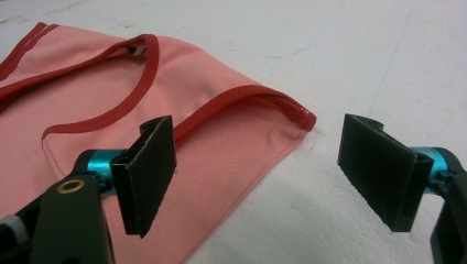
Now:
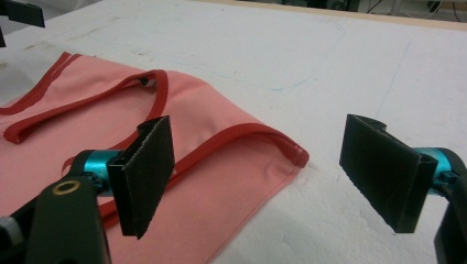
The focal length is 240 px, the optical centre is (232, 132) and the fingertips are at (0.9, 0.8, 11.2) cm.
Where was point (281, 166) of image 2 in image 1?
[286, 131]
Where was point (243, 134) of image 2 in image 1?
[244, 97]
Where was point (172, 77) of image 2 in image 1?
[163, 42]
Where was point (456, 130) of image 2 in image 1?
[466, 91]
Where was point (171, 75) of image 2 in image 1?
[162, 40]
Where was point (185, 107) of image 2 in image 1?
[179, 73]
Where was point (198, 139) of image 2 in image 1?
[195, 104]
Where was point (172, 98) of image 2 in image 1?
[164, 65]
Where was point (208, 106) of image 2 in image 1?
[204, 70]
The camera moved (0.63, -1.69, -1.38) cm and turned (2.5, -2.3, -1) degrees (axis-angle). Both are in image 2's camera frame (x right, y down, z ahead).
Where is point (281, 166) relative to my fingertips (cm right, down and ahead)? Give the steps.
Same point in image 1: (286, 131)
Lens distortion: small
With the camera's turn undone = (286, 131) rotated by (-2.5, 2.3, 1) degrees = (296, 143)
Shift in y = 143 - 166 = -23 px
Pixels from centre = 143 - 132 = 11 px
Depth = (focal length * move down - pixels from centre * move ahead) / shift = (240 * (-1.69) - 11 * (-1.38)) / (-23) = (-405.6 - (-15.18)) / (-23) = -390.42 / (-23) = 17.0 cm
Right of the camera = (x - centre x) * depth / focal length = (281 - 232) * 17.0 / 240 = 3.5 cm
Down from the camera = (y - centre y) * depth / focal length = (166 - 132) * 17.0 / 240 = 2.4 cm
Offset = (right, down, depth) - fingertips = (3.5, 2.4, 17.0) - (0.9, 0.8, 11.2) = (2.6, 1.6, 5.8) cm
Between the fingers? no
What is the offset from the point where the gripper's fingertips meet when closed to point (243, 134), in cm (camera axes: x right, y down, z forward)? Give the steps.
Same point in image 1: (244, 97)
Lens distortion: small
With the camera's turn undone = (244, 97) rotated by (-2.5, 2.3, 1) degrees = (254, 108)
Shift in y = 108 - 134 = -26 px
Pixels from centre = 108 - 132 = -24 px
Depth = (focal length * move down - pixels from centre * move ahead) / shift = (240 * (-1.69) - (-24) * (-1.38)) / (-26) = (-405.6 - 33.12) / (-26) = -438.72 / (-26) = 16.9 cm
Right of the camera = (x - centre x) * depth / focal length = (243 - 232) * 16.9 / 240 = 0.8 cm
Down from the camera = (y - centre y) * depth / focal length = (134 - 132) * 16.9 / 240 = 0.1 cm
Offset = (right, down, depth) - fingertips = (0.8, 0.1, 16.9) - (0.9, 0.8, 11.2) = (-0.1, -0.7, 5.7) cm
Between the fingers? no
